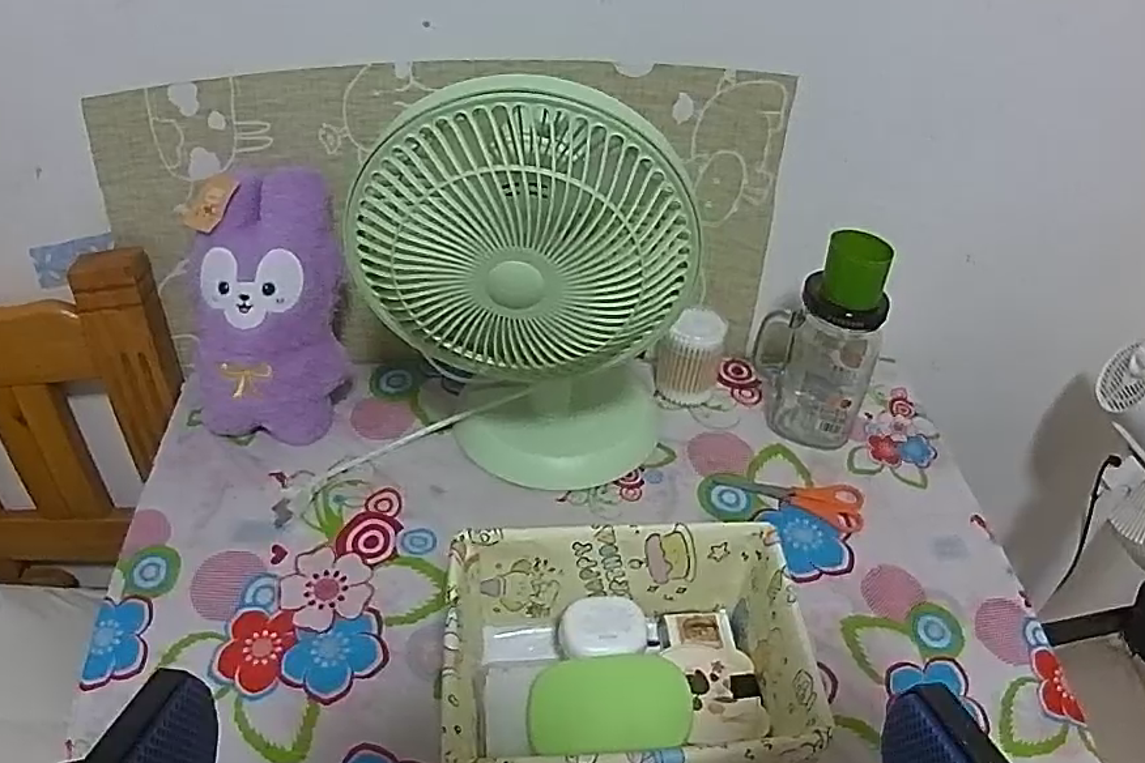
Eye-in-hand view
Operator: An arm moving in from the image's left side grabs the first object it reaches horizontally. Which is it, the purple plush toy or the green desk fan?
Robot: the purple plush toy
Operator: Pick the item nearer the photo's left edge: the purple plush toy or the green lid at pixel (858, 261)?
Robot: the purple plush toy
Operator: For a person facing the camera, which one is on their right, the green desk fan or the green lid?
Robot: the green desk fan
